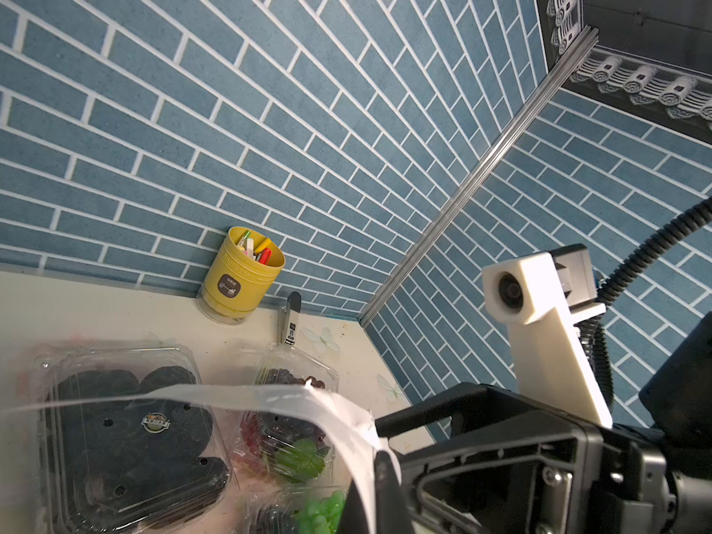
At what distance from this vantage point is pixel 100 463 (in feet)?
0.868

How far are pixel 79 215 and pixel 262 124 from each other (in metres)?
0.300

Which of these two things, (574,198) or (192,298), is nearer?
(192,298)

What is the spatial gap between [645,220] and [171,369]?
0.929 meters

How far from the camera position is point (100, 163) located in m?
0.453

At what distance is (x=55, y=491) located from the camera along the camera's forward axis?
23.9 cm

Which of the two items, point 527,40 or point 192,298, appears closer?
point 192,298

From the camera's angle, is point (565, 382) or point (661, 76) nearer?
point (565, 382)

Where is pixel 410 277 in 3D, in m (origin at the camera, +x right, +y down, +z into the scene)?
(0.181, 0.037, 0.978)

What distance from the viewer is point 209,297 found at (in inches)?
23.35

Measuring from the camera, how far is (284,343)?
66.3 cm

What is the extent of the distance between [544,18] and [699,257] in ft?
1.922

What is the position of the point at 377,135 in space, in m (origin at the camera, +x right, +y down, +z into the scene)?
(0.047, -0.260, 0.658)

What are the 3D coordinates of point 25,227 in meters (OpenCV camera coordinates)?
(-0.462, -0.051, 0.452)

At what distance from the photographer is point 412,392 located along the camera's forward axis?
0.880m

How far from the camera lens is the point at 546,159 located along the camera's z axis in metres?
0.793

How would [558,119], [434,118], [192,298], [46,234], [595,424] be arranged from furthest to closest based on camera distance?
1. [558,119]
2. [434,118]
3. [192,298]
4. [46,234]
5. [595,424]

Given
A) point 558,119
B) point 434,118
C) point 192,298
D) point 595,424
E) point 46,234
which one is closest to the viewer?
point 595,424

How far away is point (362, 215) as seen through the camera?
2.544 ft

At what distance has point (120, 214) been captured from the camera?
0.502 meters

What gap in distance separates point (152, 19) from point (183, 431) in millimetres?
454

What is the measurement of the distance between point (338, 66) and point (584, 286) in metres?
0.536

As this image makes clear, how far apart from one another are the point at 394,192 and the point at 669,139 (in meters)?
0.615
